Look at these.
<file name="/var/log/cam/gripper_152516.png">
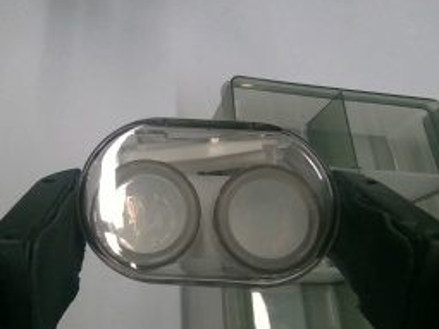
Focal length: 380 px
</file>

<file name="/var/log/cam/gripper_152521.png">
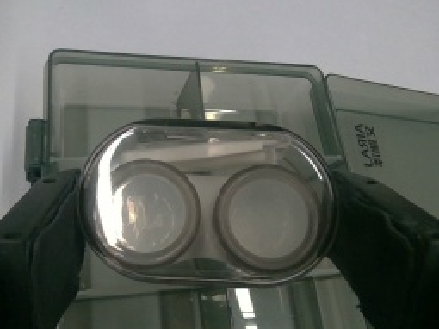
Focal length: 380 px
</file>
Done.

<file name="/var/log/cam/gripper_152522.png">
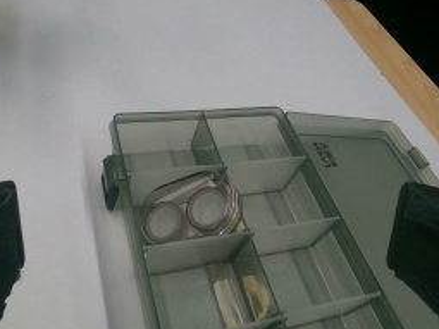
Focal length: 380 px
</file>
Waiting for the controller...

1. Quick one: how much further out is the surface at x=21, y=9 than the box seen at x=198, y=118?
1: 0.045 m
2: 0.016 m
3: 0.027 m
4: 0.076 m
4
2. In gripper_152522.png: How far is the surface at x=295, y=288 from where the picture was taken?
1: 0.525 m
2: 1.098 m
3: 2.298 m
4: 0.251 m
4
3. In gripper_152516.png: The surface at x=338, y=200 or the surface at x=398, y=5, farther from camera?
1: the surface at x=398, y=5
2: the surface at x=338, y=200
1
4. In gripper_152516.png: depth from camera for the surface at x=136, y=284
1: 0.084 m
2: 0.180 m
2
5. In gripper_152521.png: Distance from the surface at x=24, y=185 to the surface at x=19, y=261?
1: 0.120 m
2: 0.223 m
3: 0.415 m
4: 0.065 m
1
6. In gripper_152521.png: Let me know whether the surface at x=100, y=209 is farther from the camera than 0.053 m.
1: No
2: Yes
2
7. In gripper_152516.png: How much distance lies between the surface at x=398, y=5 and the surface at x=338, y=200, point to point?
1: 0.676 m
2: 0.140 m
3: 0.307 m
3
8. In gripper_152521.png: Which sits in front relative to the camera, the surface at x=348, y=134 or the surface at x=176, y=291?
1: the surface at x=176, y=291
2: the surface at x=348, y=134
1
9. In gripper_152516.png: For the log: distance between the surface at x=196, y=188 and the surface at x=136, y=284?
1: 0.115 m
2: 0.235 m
1
